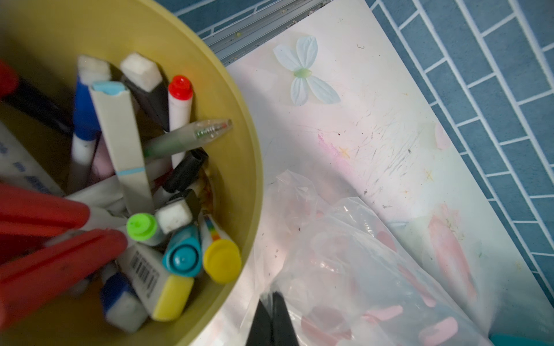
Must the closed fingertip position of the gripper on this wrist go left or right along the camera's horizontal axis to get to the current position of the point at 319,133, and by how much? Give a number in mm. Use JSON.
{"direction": "right", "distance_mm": 71}

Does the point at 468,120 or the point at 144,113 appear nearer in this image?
the point at 144,113

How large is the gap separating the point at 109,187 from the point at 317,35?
33.8 cm

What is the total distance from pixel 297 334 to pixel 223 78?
0.191 metres

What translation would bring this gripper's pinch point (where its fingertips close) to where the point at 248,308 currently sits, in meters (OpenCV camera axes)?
(-0.024, 0.072, 0.112)

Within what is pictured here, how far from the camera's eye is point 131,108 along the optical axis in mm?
99

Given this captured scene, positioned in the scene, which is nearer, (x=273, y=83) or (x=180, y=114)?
(x=180, y=114)

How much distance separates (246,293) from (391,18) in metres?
0.493

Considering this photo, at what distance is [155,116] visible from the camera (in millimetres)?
115

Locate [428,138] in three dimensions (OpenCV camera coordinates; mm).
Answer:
(301, -83, 370)

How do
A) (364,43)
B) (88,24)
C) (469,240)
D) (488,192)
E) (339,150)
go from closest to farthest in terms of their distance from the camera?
(88,24)
(339,150)
(364,43)
(469,240)
(488,192)

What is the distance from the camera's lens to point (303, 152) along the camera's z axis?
26.5cm

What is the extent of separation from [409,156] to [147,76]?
0.396 m

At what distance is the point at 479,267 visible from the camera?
0.376 metres

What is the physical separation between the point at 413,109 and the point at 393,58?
9.7 centimetres

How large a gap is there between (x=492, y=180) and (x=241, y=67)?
53.3 centimetres

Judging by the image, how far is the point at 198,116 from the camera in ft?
0.389

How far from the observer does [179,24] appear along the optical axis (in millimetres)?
86

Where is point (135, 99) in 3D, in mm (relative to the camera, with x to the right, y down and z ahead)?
(-77, -46, 110)

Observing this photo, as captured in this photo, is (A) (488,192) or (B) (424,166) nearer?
(B) (424,166)

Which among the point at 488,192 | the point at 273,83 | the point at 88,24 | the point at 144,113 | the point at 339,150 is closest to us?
the point at 88,24

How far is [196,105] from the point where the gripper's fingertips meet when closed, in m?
0.106

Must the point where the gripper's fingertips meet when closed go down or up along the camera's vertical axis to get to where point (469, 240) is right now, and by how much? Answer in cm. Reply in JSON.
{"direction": "down", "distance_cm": 4.9}

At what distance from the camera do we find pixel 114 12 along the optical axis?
0.087 metres

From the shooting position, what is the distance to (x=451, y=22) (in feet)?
1.015

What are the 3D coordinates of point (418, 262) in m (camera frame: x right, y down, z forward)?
(0.241, 0.118, 0.315)

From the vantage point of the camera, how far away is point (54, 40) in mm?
96
